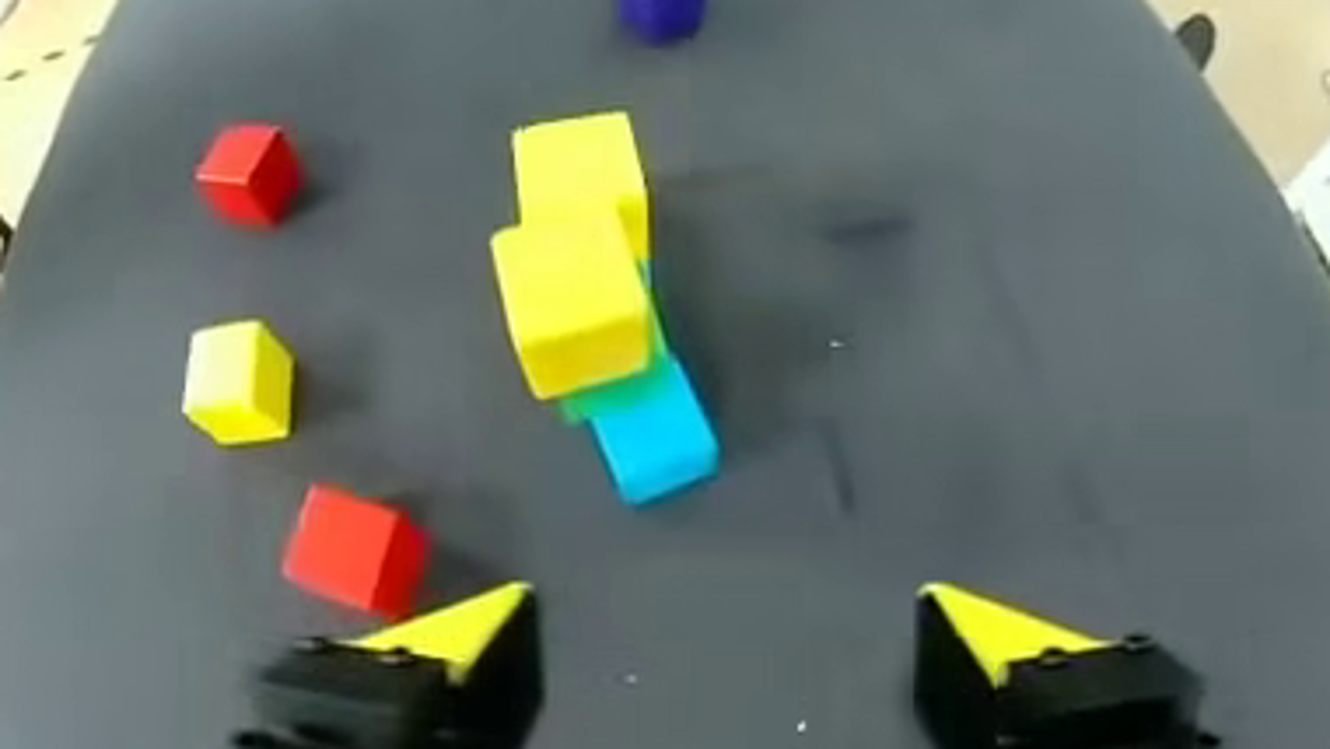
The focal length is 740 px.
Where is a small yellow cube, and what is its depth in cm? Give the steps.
Pixel: (572, 162)
Opposite edges: (521, 197), (646, 185)
Size in the image = √((646 − 521)² + (197 − 185)²) = 126 px
Physical size ≈ 3.0 cm
Depth = focal length × physical size / size in the image = 740 × 3.0 / 126 = 17.6 cm
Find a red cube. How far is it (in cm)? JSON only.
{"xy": [355, 551], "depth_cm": 17.6}
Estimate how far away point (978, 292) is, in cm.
27.4
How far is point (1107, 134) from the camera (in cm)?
32.9
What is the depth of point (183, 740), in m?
0.161
